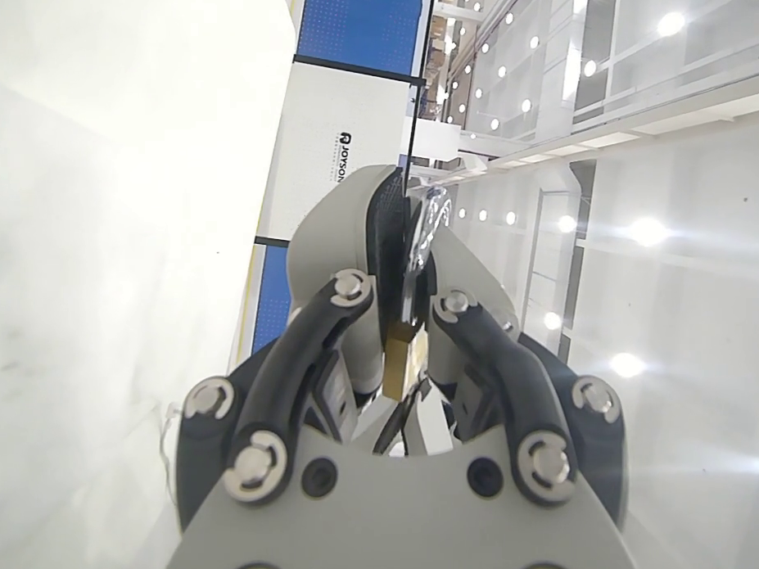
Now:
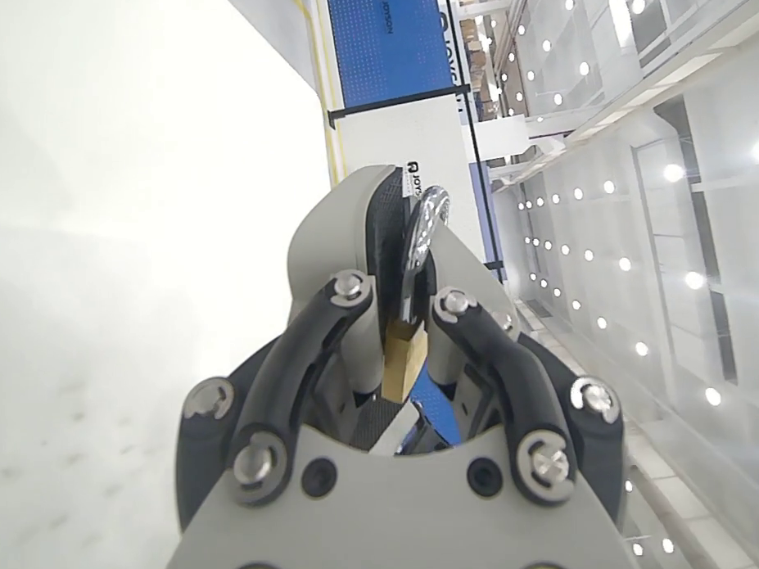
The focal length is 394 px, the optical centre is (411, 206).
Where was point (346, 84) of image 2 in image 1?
[306, 30]
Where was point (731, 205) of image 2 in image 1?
[602, 266]
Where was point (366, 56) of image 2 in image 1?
[336, 12]
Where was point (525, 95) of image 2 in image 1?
[467, 109]
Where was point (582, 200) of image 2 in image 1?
[484, 222]
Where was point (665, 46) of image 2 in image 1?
[598, 113]
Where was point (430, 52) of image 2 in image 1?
[395, 33]
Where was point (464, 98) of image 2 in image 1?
[417, 91]
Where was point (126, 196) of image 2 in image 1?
[92, 73]
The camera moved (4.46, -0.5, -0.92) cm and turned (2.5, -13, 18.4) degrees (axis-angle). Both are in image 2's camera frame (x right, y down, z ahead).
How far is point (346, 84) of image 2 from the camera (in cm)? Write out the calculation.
Match in image 1: (306, 30)
Lens distortion: small
With the camera's turn undone = (306, 30) rotated by (-2.5, 13, -18.4) degrees = (353, 83)
Disparity in x = 353 - 346 = 7 px, too small to triangulate
Estimated depth ≈ 310.6 cm
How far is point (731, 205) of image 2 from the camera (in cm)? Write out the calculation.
Match in image 1: (602, 266)
Lens distortion: too large to triangulate
Estimated depth ≈ 747.0 cm
